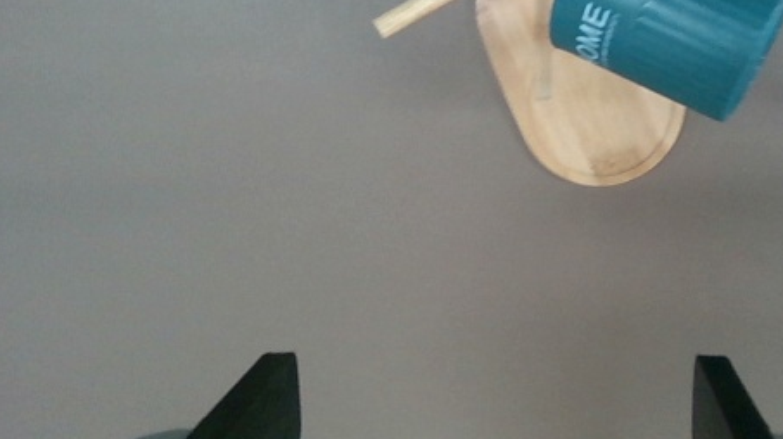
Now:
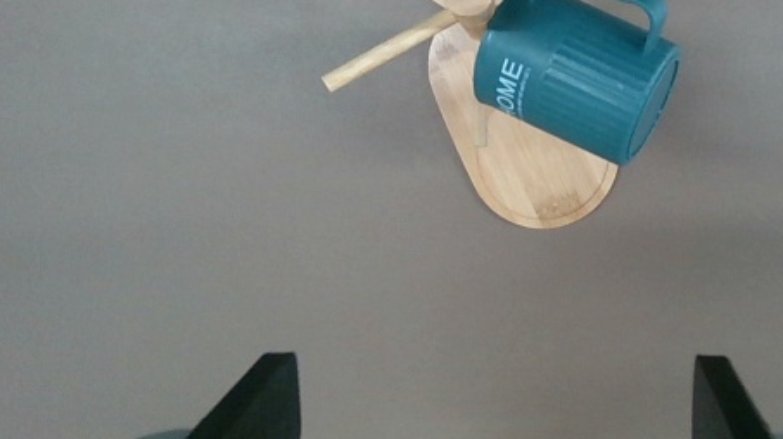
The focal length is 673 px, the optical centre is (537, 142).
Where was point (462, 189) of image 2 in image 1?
[511, 141]
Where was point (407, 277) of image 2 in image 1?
[450, 234]
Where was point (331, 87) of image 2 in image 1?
[384, 32]
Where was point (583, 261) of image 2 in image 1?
[640, 221]
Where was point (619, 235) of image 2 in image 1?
[680, 194]
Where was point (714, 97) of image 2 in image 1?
out of view
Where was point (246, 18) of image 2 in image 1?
out of view
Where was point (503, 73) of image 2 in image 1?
[586, 19]
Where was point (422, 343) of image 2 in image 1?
[466, 303]
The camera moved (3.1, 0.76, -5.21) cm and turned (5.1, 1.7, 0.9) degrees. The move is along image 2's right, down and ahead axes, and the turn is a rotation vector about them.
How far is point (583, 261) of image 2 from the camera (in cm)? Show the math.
In image 1: (640, 221)
Lens distortion: small
Corrected for the turn = (640, 221) rotated by (-5.1, -1.7, -0.9) degrees = (623, 281)
Shift in x = 623 − 583 = 40 px
Pixels from centre = 623 − 537 = 86 px
Depth = (focal length × move right − pixels from centre × move ahead) / shift = (673 × 3.1 − 86 × (-5.21)) / 40 = (2086.3 − (-448.06)) / 40 = 2534.36 / 40 = 63.4 cm
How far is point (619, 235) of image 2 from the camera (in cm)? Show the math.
In image 1: (680, 194)
Lens distortion: small
Corrected for the turn = (680, 194) rotated by (-5.1, -1.7, -0.9) degrees = (662, 252)
Shift in x = 662 − 619 = 43 px
Pixels from centre = 662 − 537 = 125 px
Depth = (focal length × move right − pixels from centre × move ahead) / shift = (673 × 3.1 − 125 × (-5.21)) / 43 = (2086.3 − (-651.25)) / 43 = 2737.55 / 43 = 63.7 cm
